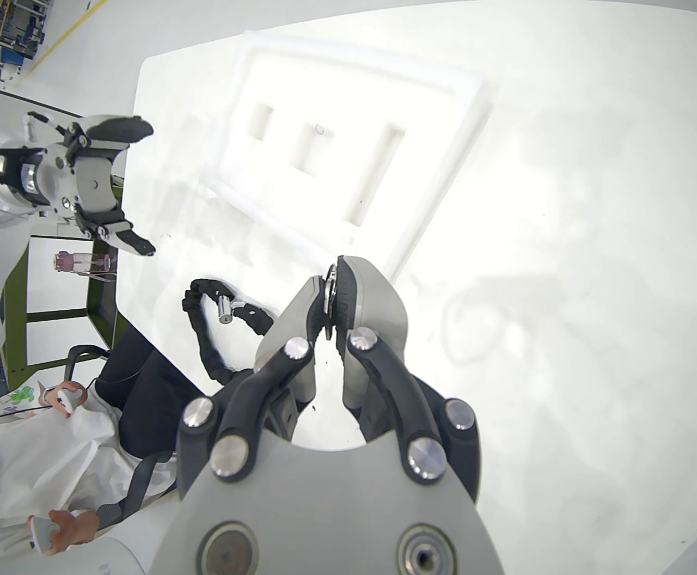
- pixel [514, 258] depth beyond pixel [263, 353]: 13 cm
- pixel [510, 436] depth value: 23 cm
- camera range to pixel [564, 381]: 21 cm
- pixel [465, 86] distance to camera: 19 cm
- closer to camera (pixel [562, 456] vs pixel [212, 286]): pixel [562, 456]
